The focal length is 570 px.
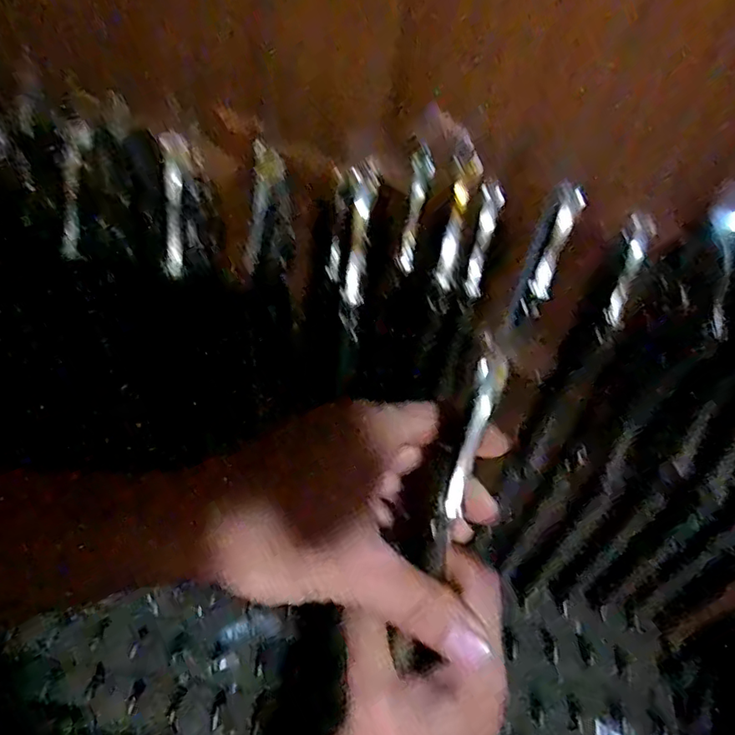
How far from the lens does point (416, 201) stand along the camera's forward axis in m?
0.322

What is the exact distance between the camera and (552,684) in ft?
2.113

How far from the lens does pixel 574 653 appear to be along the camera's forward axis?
2.147 feet

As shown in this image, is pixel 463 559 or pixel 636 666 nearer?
pixel 463 559

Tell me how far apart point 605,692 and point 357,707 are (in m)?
0.517

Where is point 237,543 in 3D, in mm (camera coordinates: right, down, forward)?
(-49, 66, 213)

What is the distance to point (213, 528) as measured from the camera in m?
0.216

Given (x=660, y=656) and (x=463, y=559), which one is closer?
(x=463, y=559)

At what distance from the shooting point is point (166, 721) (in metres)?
0.593

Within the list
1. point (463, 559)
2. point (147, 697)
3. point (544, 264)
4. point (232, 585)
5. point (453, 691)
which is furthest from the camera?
point (147, 697)

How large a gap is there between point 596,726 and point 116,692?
518 millimetres

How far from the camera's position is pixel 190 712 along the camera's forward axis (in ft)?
1.972

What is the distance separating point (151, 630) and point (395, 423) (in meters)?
0.538

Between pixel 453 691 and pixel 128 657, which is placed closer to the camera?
pixel 453 691

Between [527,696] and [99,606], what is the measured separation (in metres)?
0.487

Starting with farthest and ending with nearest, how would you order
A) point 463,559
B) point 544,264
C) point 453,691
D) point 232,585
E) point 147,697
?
point 147,697, point 544,264, point 463,559, point 453,691, point 232,585

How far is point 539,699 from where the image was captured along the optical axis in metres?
0.638

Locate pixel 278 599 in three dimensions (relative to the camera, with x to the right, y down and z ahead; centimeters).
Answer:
(-3.3, 8.6, 21.1)

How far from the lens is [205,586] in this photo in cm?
66.8

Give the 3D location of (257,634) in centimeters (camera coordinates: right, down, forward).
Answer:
(-12.5, 30.4, 65.0)

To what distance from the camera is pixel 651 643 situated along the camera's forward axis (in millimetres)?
648

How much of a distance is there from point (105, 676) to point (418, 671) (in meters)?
0.498

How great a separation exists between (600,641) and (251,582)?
1.948ft
